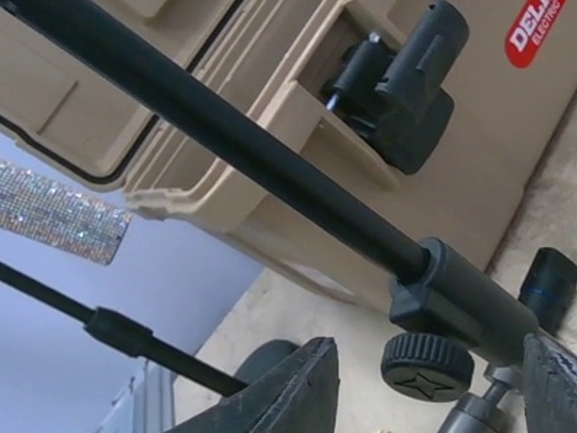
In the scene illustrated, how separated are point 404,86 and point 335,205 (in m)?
0.135

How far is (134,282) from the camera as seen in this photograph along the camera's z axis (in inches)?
30.17

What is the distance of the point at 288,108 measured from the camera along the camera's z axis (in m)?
0.289

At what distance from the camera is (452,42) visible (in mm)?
262

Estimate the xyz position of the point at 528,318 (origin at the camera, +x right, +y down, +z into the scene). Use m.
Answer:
(0.063, 0.027, 0.158)

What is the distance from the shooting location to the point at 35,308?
758 millimetres

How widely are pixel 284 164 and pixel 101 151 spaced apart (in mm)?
435

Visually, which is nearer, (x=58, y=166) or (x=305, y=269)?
(x=305, y=269)

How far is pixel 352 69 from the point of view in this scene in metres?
0.302

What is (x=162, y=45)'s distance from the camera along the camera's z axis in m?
0.555

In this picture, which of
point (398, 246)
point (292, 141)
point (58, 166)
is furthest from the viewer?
point (58, 166)

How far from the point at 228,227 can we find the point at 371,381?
0.577 ft

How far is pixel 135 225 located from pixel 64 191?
31.7 cm

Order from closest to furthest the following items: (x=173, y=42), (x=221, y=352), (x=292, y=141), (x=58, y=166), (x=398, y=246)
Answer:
(x=398, y=246) → (x=292, y=141) → (x=58, y=166) → (x=173, y=42) → (x=221, y=352)

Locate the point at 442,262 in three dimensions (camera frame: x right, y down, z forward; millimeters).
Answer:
(36, 11, 145)

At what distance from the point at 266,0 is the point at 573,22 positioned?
244 mm

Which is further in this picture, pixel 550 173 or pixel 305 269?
pixel 305 269

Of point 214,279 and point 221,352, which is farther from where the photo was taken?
point 214,279

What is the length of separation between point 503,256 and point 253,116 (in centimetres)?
17.8

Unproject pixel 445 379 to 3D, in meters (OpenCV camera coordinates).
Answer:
(0.035, 0.037, 0.136)

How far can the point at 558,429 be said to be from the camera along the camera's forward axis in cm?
9.6

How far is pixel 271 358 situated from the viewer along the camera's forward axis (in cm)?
52.4

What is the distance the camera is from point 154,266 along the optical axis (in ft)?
2.506
